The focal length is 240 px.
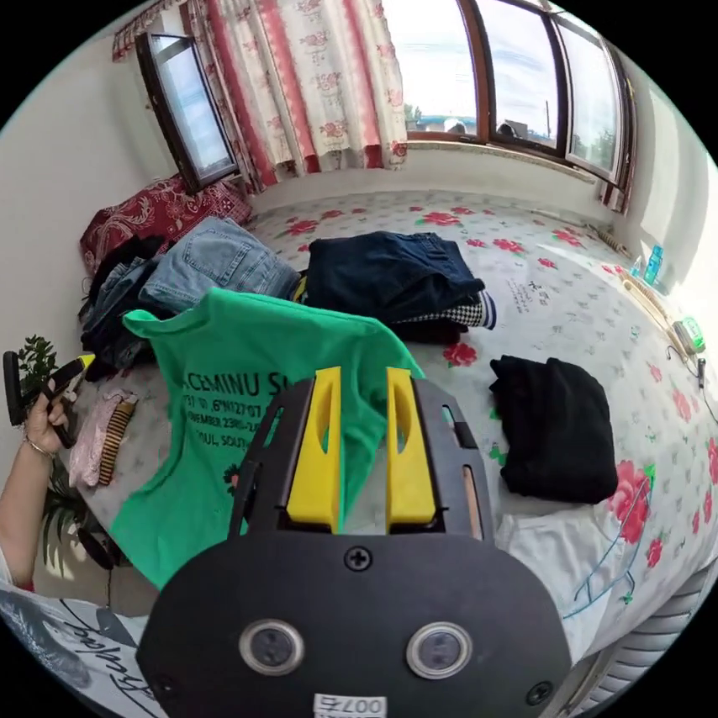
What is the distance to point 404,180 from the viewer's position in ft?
4.178

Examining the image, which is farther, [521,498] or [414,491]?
[521,498]

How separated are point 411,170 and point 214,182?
51.51 inches

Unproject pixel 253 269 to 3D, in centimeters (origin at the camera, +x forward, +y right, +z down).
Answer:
(55.1, -26.9, -23.5)

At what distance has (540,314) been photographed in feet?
2.036

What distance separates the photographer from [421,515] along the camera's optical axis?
0.055 metres

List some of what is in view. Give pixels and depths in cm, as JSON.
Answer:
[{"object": "black cloth", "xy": [554, 427], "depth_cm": 33.1}]

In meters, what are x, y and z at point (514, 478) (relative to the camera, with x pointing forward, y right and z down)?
(0.308, 0.258, 0.189)

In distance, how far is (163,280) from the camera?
16.09 inches

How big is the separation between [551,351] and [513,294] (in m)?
0.244

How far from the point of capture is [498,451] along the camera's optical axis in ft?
1.311

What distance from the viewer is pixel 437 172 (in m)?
1.201

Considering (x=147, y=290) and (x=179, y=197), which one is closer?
(x=147, y=290)

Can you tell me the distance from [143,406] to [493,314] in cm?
109.7

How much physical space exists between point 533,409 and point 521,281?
584mm

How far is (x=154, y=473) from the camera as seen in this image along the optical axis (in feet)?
1.435

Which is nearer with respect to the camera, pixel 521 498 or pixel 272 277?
pixel 521 498

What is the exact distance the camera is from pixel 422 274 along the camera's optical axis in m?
0.452
